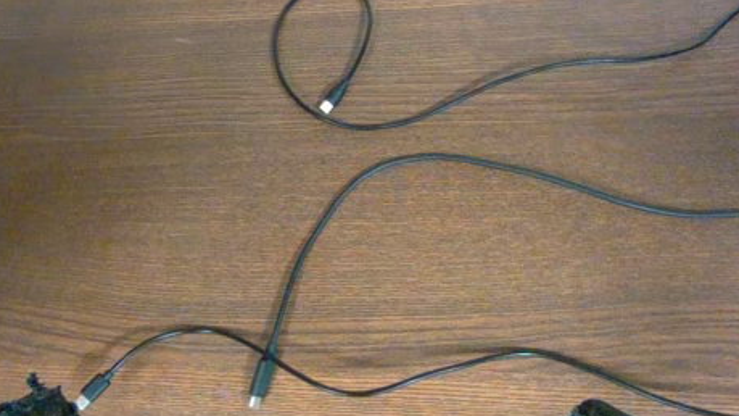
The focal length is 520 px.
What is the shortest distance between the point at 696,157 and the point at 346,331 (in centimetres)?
25.4

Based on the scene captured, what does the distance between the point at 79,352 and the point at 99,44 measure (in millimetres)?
262

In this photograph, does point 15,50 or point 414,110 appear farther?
point 15,50

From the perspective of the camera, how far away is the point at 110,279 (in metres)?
0.358

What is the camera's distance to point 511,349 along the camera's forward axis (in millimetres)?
320

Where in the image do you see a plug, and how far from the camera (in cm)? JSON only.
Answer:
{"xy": [258, 391], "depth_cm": 31.7}

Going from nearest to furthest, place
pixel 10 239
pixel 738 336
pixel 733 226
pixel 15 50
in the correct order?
1. pixel 738 336
2. pixel 733 226
3. pixel 10 239
4. pixel 15 50

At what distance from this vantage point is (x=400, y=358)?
12.72 inches

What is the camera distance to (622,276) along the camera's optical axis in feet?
1.087

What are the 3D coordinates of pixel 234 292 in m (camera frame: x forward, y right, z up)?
(0.347, -0.092, -0.058)

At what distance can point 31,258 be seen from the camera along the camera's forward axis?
1.213ft

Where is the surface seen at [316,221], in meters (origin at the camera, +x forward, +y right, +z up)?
(0.362, -0.038, -0.010)

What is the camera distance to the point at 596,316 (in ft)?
1.061

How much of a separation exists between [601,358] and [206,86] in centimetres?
34.0

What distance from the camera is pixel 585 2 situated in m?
0.409

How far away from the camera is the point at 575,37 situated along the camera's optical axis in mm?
398

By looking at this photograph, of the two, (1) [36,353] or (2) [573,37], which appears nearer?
(1) [36,353]

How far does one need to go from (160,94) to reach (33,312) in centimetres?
19.1
